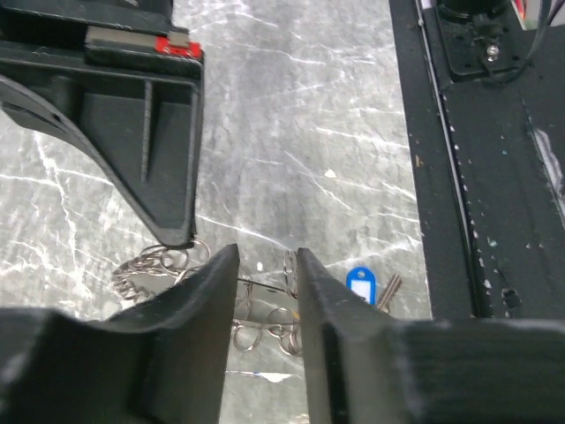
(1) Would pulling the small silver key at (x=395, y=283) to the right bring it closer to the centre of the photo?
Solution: No.
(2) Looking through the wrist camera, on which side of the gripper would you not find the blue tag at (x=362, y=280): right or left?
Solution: Left.
